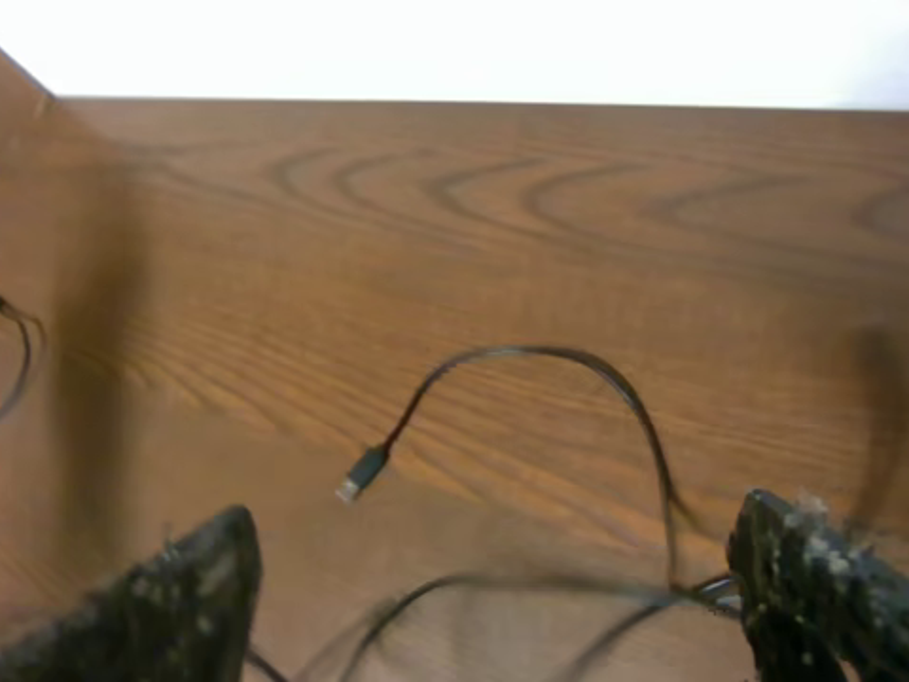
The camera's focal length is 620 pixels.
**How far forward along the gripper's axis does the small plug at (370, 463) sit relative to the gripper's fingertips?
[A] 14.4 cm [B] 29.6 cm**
[B]

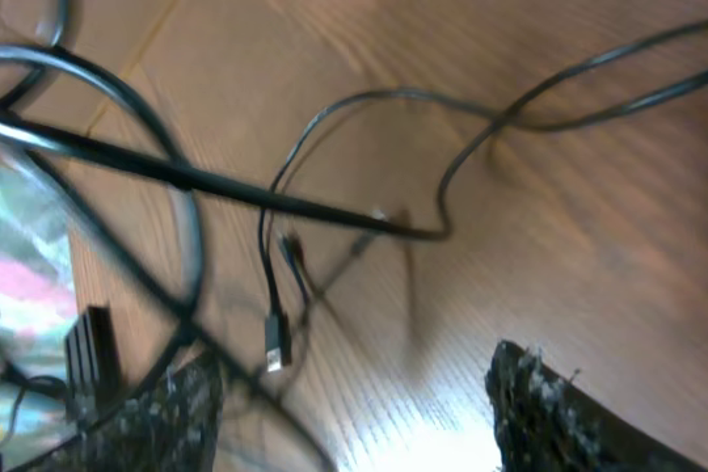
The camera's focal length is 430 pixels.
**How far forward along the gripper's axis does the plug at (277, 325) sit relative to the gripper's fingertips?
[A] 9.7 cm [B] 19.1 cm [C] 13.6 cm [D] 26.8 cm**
[B]

